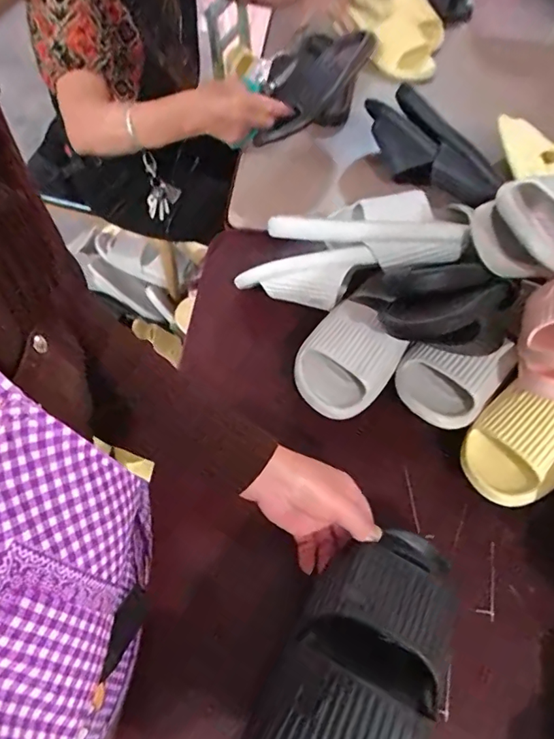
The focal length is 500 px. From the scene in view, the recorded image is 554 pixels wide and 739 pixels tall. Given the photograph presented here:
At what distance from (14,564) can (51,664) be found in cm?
5.0

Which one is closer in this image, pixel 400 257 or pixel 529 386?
pixel 529 386

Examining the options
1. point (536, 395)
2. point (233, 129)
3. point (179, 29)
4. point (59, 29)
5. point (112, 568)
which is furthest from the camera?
point (179, 29)

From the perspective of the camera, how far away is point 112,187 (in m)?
1.11

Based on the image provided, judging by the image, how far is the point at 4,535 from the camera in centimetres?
19.6

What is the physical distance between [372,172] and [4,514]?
0.79m

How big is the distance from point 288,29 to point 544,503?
100.8 centimetres

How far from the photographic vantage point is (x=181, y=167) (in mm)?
1043

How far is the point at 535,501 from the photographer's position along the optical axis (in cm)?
49.2

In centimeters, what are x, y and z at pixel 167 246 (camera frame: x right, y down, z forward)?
(-30.9, -34.6, 139.9)

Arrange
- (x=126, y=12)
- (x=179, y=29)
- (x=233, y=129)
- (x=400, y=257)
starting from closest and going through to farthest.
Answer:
(x=400, y=257), (x=233, y=129), (x=126, y=12), (x=179, y=29)

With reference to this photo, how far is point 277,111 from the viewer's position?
688 millimetres

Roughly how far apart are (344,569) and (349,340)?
23.5 cm

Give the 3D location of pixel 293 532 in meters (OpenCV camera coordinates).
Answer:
(0.015, 0.152, 0.465)

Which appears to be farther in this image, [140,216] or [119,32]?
[140,216]

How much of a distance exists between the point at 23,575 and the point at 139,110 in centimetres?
73.0

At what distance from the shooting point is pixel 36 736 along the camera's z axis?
20.8cm

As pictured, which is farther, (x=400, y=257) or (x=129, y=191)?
(x=129, y=191)

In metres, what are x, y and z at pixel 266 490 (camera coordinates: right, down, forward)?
(-0.009, 0.104, 0.426)

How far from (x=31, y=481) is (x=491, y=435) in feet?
1.47

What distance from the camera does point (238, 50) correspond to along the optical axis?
1.60 m

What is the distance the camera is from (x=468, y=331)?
44.2 cm

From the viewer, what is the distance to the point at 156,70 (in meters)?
1.03
